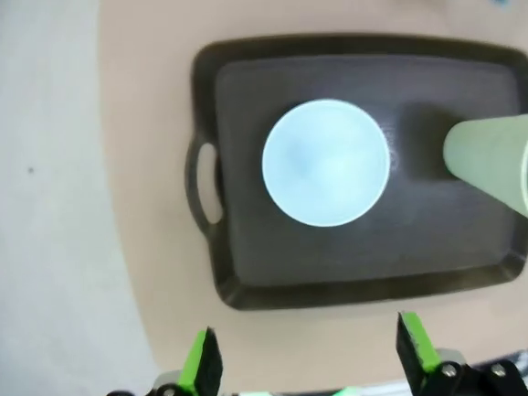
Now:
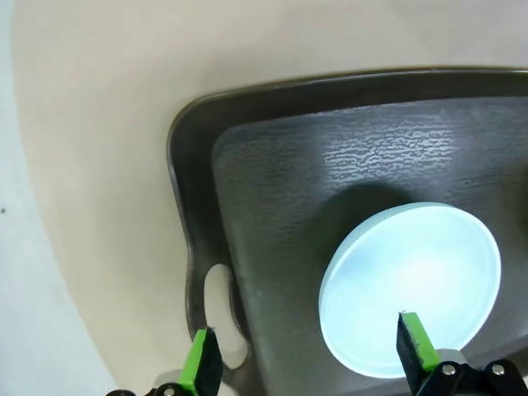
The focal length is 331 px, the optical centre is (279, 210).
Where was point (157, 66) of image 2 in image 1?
[190, 28]
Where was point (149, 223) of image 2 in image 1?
[172, 115]
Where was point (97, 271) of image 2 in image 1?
[133, 145]
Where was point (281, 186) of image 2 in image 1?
[253, 99]
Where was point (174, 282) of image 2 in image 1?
[181, 155]
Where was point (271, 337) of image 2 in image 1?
[239, 206]
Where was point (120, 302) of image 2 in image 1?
[143, 168]
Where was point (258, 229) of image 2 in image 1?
[236, 124]
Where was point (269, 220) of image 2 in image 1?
[244, 119]
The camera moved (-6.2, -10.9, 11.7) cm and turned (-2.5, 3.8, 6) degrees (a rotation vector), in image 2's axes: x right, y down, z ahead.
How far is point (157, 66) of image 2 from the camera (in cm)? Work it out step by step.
Same point in image 1: (190, 28)
Lens distortion: too large to triangulate
Estimated depth ≈ 17.4 cm
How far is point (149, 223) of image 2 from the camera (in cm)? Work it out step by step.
Same point in image 1: (172, 115)
Lens distortion: too large to triangulate
Estimated depth ≈ 20.0 cm
